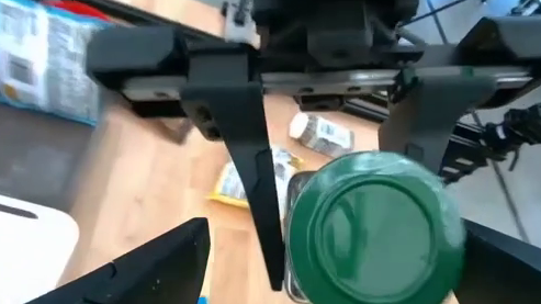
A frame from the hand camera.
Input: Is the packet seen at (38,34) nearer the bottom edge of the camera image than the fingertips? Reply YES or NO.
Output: NO
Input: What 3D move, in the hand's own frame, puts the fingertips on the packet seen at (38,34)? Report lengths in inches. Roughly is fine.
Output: 11 in to the left, 2 in up, 12 in forward
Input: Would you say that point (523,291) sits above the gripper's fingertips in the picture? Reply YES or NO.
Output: NO
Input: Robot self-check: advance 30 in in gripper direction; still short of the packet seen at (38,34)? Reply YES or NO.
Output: NO
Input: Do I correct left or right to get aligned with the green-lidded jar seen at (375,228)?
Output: Right
